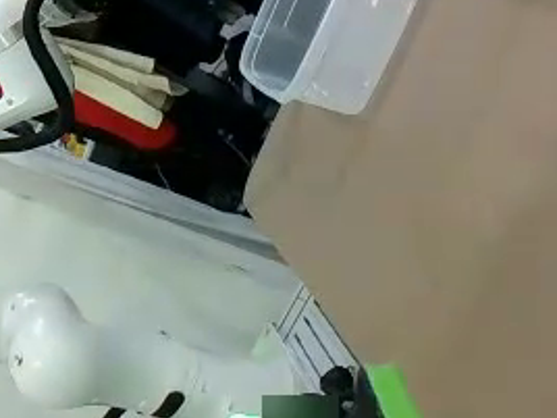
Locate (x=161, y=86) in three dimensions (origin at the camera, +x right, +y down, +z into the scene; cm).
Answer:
(-32.3, -34.1, 205.2)

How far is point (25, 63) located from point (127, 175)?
5.583 feet

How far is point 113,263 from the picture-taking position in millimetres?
2017

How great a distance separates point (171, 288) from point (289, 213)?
3.988 feet

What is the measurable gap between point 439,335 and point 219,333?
63.62 inches

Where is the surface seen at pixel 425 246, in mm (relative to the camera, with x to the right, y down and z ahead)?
(134, 34, 674)

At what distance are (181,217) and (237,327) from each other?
384 mm

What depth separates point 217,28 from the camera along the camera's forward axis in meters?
1.977

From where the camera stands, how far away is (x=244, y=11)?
1988 mm

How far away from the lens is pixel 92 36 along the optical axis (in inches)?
77.57

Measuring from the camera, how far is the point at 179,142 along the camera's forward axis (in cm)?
222.4

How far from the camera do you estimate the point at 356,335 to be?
71.9 cm

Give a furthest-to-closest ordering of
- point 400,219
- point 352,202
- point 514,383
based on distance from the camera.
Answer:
point 352,202 → point 400,219 → point 514,383

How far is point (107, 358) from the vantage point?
89.3 centimetres

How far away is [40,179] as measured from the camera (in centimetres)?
202.4

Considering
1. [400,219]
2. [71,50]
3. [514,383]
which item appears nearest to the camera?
[514,383]

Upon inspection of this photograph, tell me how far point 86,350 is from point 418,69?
50.0 cm

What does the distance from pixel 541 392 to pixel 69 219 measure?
64.11 inches

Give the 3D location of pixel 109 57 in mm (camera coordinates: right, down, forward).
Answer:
(-454, -413, 1972)

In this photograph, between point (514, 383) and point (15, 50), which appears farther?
point (15, 50)

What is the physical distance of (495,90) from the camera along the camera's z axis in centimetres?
65.3

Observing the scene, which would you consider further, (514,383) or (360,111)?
(360,111)

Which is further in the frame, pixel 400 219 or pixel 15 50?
pixel 15 50
